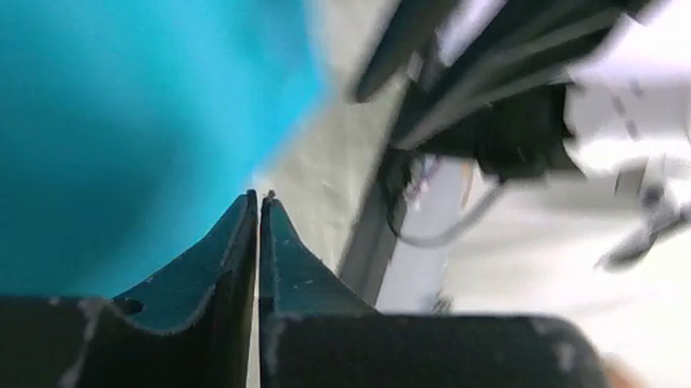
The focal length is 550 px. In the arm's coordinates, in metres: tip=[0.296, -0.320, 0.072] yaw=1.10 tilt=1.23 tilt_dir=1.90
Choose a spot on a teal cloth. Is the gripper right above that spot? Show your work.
Teal cloth: at (77, 60)
Spot straight below the gripper: (127, 189)
Error right in the picture ≈ -0.021 m
Error up in the picture ≈ 0.040 m
Picture right, in the arm's axes = (cos(yaw), sin(yaw)) = (cos(1.10), sin(1.10)) = (0.454, 0.891)
Picture up, in the arm's axes = (-sin(yaw), cos(yaw)) = (-0.891, 0.454)
Move = error right × picture right + error up × picture up = -0.021 × (0.454, 0.891) + 0.040 × (-0.891, 0.454) = (-0.045, -0.001) m
Goal = tip + move = (0.296, -0.320) + (-0.045, -0.001) = (0.251, -0.321) m
Length of the move = √((-0.045)² + (-0.001)²) = 0.045 m
Lined up (within 0.02 m)? 0.045 ≥ 0.02, so no
